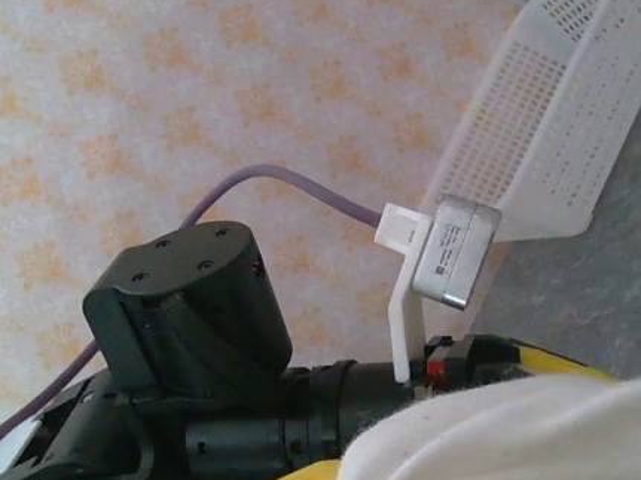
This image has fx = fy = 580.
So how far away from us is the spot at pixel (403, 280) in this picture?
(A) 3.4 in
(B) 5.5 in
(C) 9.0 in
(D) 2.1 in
C
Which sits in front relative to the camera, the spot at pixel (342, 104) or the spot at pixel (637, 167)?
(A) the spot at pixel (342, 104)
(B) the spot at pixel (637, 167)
B
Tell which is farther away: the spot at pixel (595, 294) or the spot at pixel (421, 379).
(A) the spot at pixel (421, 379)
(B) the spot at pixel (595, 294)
B
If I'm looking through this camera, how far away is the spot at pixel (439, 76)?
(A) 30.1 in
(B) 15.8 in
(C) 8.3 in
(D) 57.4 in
A
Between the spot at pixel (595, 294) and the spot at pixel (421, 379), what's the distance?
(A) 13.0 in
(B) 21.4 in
A
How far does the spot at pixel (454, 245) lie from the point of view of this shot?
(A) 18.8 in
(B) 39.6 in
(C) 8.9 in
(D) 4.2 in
C
